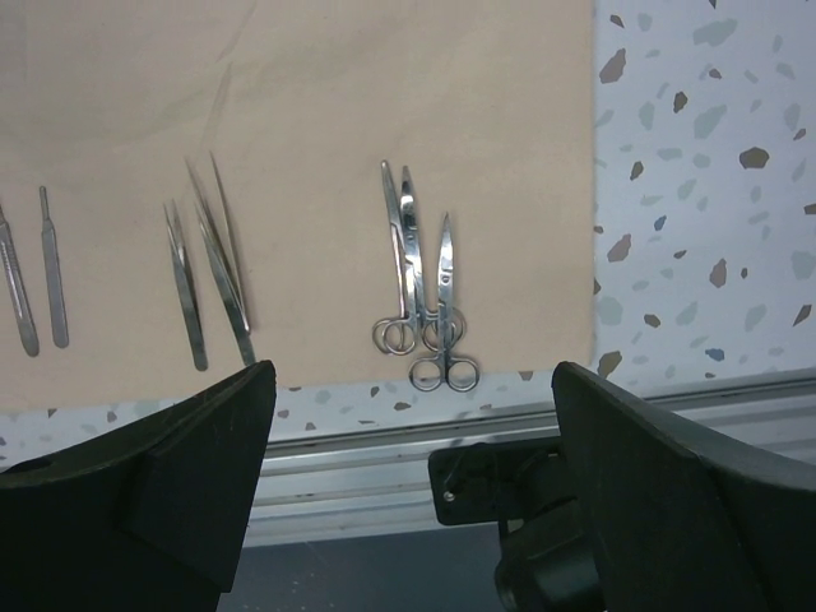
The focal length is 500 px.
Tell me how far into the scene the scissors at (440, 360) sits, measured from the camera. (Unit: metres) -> 0.382 metres
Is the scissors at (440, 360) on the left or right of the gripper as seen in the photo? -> right
